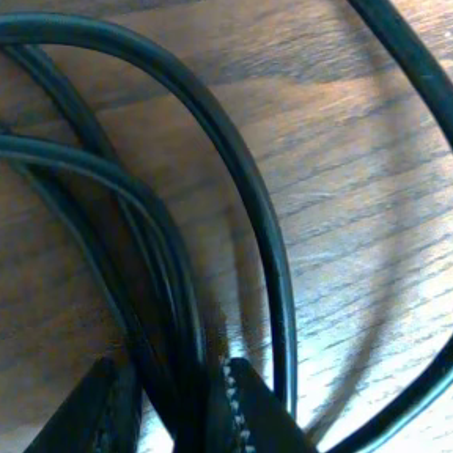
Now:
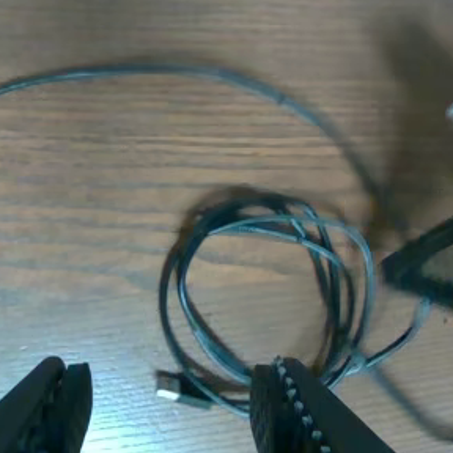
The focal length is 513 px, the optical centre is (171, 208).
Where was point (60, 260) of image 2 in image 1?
out of view
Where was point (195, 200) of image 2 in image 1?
out of view
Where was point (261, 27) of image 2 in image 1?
out of view
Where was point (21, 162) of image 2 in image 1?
out of view
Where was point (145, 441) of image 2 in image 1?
out of view
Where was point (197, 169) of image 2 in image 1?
out of view
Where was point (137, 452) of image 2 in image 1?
out of view
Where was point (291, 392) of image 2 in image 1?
on the gripper
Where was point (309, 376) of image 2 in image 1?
on the gripper
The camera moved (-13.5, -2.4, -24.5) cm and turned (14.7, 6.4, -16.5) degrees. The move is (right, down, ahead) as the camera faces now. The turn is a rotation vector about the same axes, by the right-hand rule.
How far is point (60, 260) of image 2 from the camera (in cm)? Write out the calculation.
Match in image 1: out of view, so can't triangulate
Depth ≈ 29.4 cm
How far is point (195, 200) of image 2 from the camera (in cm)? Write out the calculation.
Match in image 1: out of view, so can't triangulate
Depth ≈ 31.5 cm
